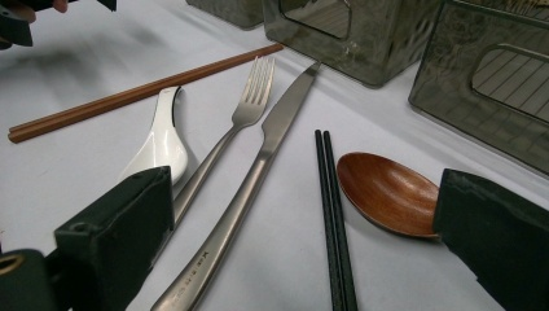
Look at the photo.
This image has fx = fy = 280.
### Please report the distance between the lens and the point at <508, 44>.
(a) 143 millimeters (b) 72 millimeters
a

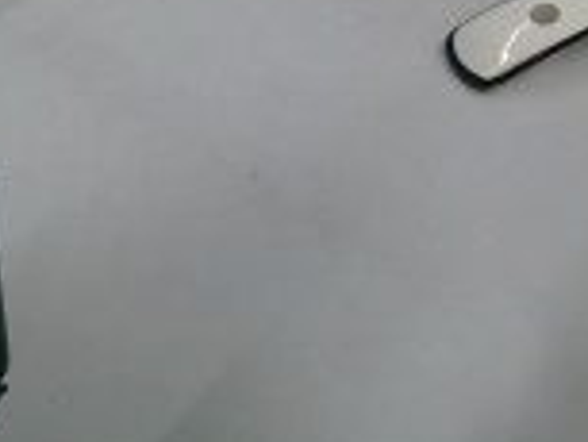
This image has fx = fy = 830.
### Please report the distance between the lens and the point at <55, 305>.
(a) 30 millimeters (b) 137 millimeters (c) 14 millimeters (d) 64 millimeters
b

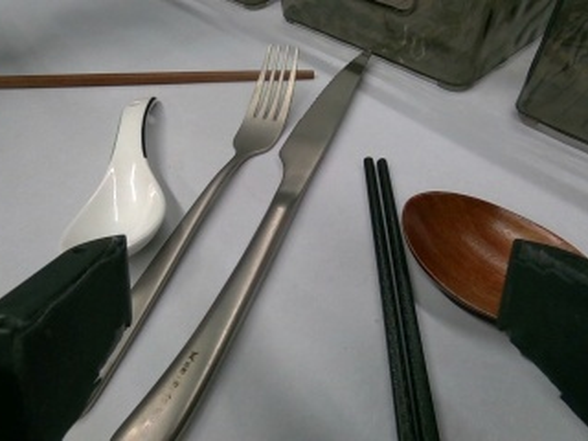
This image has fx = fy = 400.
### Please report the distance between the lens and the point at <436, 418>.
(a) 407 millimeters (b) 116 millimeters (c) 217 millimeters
b

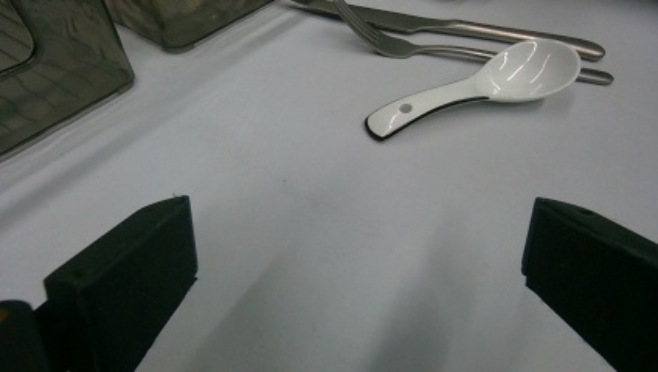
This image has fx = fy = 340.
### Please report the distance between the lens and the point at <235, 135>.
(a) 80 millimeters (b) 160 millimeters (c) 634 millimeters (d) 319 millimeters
b

